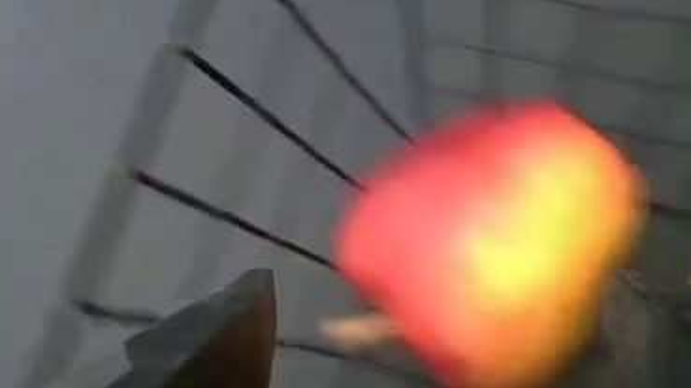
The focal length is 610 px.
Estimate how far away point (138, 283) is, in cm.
24.1
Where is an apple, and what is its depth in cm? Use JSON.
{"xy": [494, 221], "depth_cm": 15.4}
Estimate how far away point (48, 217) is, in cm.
25.5
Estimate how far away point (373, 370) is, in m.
0.219
